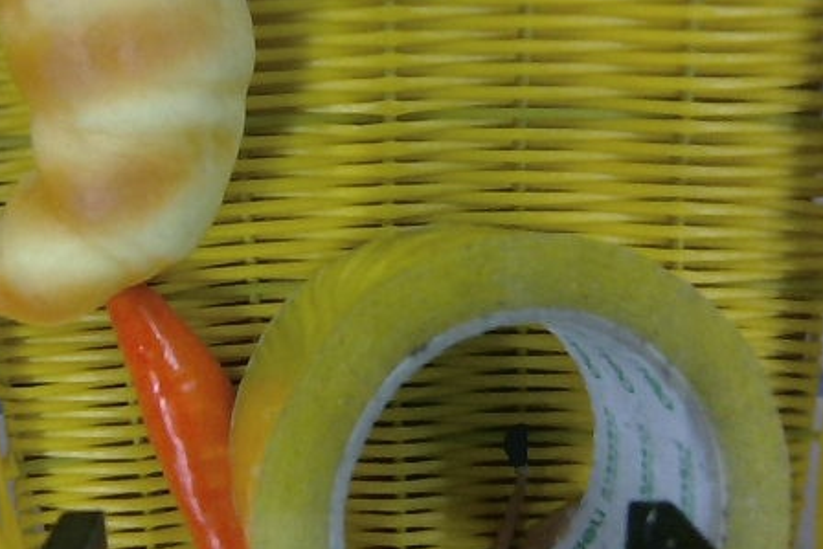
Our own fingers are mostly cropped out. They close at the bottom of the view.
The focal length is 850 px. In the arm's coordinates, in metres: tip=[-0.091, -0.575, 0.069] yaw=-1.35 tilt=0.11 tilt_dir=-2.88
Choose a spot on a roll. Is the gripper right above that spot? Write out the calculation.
Roll: at (687, 432)
Spot straight below the gripper: (361, 526)
Error right in the picture ~ 0.069 m
Error up in the picture ~ 0.007 m
Picture right, in the arm's axes = (cos(yaw), sin(yaw)) = (cos(-1.35), sin(-1.35)) = (0.219, -0.976)
Picture up, in the arm's axes = (-sin(yaw), cos(yaw)) = (0.976, 0.219)
Move = error right * picture right + error up * picture up = 0.069 * (0.219, -0.976) + 0.007 * (0.976, 0.219) = (0.022, -0.066) m
Target = tip + move = (-0.091, -0.575) + (0.022, -0.066) = (-0.069, -0.641) m
Distance to move = sqrt(0.022**2 + (-0.066)**2) = 0.070 m
Lined up (within 0.02 m)? 0.070 >= 0.02, so no
